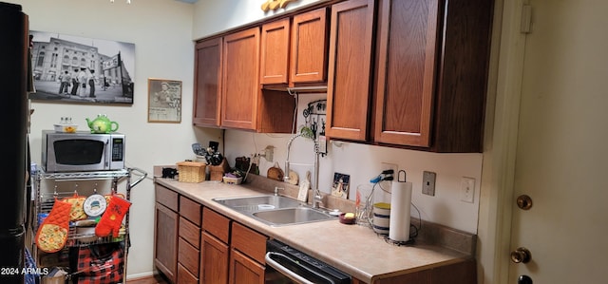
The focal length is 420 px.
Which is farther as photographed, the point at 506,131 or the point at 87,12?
the point at 87,12

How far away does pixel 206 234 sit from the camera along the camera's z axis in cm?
287

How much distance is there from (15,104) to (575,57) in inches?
71.8

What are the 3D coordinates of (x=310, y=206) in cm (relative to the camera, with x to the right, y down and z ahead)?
(4, 43, 278)

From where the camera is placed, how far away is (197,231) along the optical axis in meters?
2.99

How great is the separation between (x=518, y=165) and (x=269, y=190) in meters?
1.91

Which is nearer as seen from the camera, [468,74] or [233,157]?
[468,74]

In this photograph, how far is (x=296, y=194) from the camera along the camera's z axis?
2.98 metres

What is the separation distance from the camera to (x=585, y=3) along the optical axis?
157cm

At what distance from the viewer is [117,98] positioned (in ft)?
11.4

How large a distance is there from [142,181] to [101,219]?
2.31ft

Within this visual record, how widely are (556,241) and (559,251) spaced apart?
0.04 meters

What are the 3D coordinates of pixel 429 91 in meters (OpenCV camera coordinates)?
(0.52, -0.21, 1.72)

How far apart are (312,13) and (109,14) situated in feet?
6.35

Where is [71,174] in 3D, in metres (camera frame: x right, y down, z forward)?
(-1.66, 0.23, 3.00)

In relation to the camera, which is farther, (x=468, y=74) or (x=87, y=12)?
(x=87, y=12)

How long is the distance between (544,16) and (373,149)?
1.07 m

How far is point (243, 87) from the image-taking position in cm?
308

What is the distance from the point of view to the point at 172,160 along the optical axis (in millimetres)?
3816

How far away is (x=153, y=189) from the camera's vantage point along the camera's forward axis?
3734mm

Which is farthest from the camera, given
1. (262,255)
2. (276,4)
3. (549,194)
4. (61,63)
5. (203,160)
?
(203,160)

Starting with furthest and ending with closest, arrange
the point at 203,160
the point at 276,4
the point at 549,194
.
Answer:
the point at 203,160
the point at 276,4
the point at 549,194

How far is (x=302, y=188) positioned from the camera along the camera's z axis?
2.90 metres
